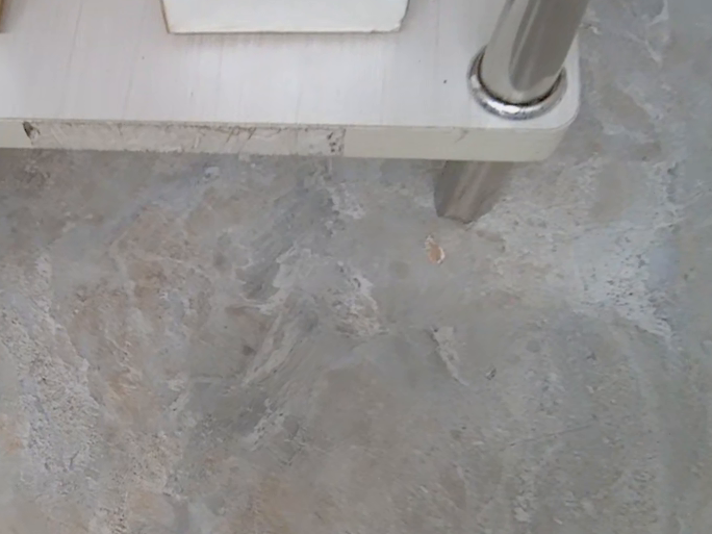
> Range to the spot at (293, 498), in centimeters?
26.5 cm
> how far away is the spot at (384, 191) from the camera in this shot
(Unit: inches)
13.0 in
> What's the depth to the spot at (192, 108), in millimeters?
259 mm
